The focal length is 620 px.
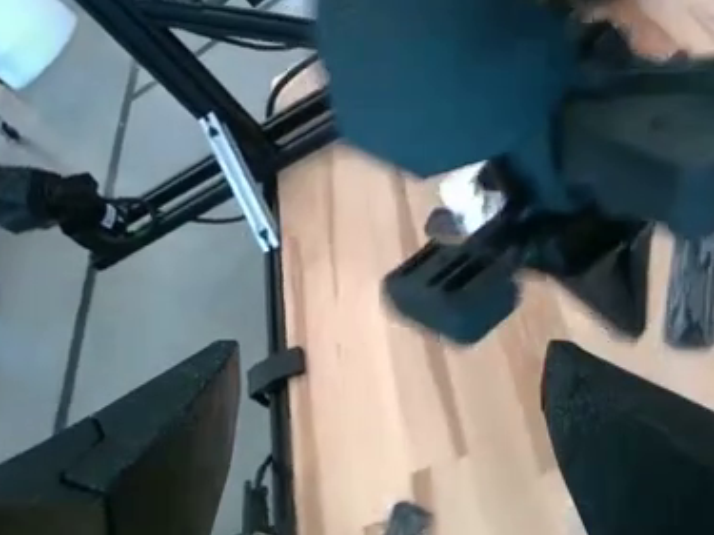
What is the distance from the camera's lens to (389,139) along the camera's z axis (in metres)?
0.17

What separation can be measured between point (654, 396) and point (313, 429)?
43.0cm

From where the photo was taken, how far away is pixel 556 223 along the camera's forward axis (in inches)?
9.37

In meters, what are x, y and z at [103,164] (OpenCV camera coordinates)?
(-1.176, -0.478, 2.812)

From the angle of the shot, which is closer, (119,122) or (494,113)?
(494,113)

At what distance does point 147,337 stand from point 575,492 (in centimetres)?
205.6

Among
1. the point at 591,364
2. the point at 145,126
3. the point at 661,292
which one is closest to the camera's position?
the point at 591,364

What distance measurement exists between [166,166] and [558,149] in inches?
97.10

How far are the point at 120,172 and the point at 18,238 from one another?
2.304ft

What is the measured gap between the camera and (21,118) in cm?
370.1

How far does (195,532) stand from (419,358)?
399 mm

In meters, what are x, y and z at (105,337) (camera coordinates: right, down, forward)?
(-0.881, 0.246, 2.130)

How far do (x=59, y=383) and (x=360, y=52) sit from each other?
89.72 inches

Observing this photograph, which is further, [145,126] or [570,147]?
[145,126]

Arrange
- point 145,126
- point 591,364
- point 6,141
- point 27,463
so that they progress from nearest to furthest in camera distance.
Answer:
point 27,463, point 591,364, point 145,126, point 6,141

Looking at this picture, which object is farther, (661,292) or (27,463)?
(661,292)

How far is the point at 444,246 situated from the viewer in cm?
24.5

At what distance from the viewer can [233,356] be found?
10.0 centimetres

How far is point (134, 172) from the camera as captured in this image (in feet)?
8.64

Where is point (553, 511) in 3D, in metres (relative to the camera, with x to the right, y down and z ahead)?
(0.117, 0.145, 0.374)

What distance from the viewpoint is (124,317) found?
84.12 inches

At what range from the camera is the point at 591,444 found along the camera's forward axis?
90 millimetres

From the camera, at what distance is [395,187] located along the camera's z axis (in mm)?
585
